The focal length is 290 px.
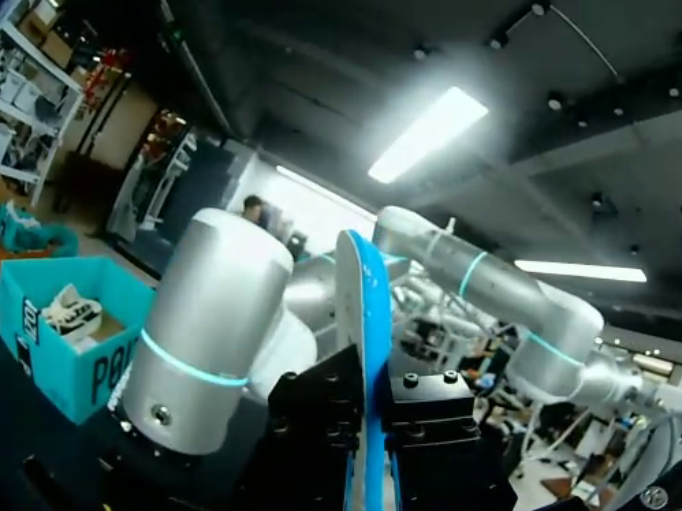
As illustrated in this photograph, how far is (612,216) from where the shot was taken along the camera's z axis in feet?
6.915

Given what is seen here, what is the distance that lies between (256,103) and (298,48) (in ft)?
5.140

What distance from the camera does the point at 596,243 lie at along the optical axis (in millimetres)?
2579

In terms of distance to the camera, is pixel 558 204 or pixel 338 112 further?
pixel 338 112

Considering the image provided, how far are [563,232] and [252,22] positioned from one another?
443.1cm

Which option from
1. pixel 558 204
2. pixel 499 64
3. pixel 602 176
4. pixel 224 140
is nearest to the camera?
pixel 499 64

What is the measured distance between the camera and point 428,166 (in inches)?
127.92

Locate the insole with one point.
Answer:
(364, 361)

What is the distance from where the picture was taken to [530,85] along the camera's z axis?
154.9 centimetres

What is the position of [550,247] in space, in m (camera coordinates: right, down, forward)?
(2.953, -0.083, 3.327)

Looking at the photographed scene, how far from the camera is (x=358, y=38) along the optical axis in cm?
200.0

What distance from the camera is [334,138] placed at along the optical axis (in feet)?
12.303

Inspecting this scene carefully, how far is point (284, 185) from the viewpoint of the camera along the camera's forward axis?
4.405 metres

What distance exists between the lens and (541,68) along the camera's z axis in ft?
4.432

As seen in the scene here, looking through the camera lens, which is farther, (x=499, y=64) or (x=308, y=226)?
(x=308, y=226)

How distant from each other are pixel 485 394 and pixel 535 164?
6.551ft

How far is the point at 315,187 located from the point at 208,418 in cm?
441.2

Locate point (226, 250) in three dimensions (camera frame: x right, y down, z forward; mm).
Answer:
(-79, -3, 188)
